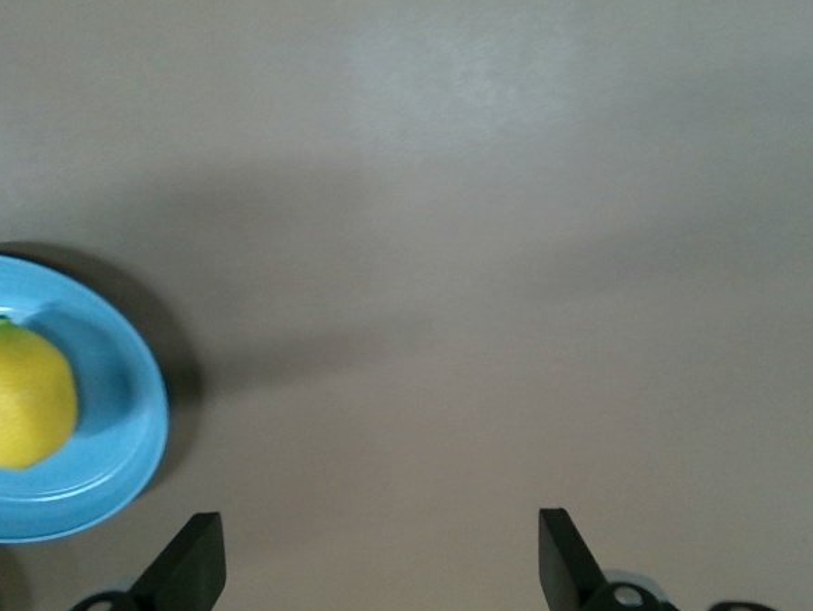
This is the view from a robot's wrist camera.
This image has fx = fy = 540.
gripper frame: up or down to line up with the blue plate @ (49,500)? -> down
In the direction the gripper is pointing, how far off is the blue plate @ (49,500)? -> 197 mm
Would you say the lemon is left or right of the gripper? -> left
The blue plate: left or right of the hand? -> left
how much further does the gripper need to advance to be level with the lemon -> 138 mm
